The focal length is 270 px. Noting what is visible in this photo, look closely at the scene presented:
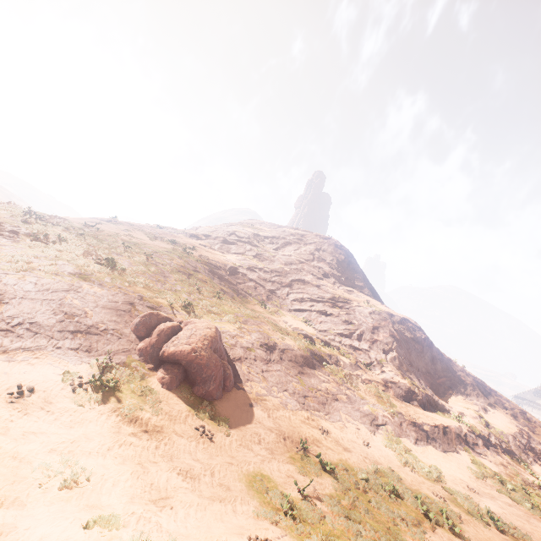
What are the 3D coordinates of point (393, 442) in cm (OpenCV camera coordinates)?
(740, 1035, 1628)

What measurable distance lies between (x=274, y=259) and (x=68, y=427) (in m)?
32.3

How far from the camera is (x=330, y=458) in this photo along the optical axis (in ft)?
39.2

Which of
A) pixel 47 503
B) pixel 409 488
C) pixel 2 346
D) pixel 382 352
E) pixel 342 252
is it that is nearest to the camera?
pixel 47 503

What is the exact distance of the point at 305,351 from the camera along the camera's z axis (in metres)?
19.8

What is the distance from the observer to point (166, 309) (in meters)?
16.3

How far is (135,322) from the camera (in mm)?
13648

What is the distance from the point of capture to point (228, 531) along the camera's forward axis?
6238 mm

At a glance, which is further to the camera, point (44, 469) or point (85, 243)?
point (85, 243)

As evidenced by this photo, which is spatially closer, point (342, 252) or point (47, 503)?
point (47, 503)

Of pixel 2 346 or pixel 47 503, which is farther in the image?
pixel 2 346

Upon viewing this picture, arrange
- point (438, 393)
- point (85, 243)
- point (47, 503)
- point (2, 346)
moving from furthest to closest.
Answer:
1. point (438, 393)
2. point (85, 243)
3. point (2, 346)
4. point (47, 503)

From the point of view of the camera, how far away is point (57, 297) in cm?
1273

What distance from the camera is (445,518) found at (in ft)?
34.6

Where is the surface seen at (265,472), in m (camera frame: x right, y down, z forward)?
(-0.16, 7.04, 9.45)

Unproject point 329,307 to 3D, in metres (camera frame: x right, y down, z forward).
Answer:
(6.85, 4.29, 31.55)

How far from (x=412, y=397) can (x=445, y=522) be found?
13.2 m

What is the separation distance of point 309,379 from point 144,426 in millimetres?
11115

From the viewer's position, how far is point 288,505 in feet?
25.5

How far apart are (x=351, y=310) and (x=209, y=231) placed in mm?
25896

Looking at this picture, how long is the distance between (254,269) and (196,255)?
7820 mm

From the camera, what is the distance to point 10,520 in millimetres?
5082

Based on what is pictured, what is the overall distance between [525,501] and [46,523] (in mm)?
22219
